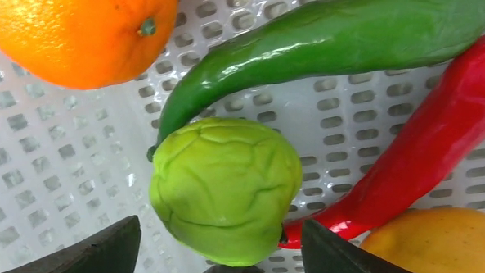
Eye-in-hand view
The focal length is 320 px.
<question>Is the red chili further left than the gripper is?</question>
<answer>no</answer>
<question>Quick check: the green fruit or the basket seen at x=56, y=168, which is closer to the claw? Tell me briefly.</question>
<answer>closer: the green fruit</answer>
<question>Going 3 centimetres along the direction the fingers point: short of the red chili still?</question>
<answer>no</answer>
